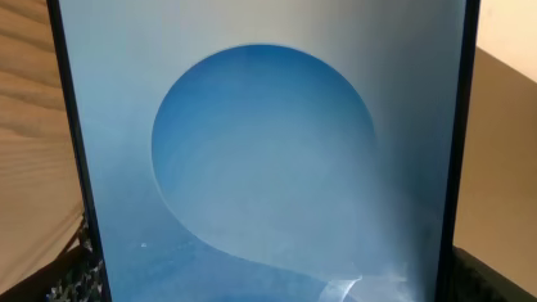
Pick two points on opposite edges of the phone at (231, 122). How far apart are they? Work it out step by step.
Real span ≈ 7.6 cm
Endpoints: (70, 122), (464, 122)
Span in pixels = 464 − 70 = 394 px
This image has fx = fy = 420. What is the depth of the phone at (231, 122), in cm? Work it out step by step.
Depth = focal length × real span / span in pixels = 420 × 7.6 / 394 = 8.1 cm
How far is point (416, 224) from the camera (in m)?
0.08
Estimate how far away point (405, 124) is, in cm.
7.9
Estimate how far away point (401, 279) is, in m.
0.09
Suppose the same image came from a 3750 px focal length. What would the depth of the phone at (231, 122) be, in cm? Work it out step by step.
Depth = focal length × real span / span in pixels = 3750 × 7.6 / 394 = 72.3 cm
